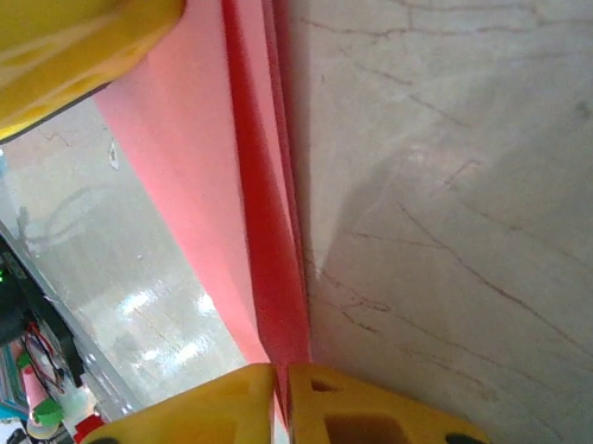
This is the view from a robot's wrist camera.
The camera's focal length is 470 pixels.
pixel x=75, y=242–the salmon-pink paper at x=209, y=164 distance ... 15.0 cm
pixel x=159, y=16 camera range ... 6.2 cm
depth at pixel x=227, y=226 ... 9.0 cm
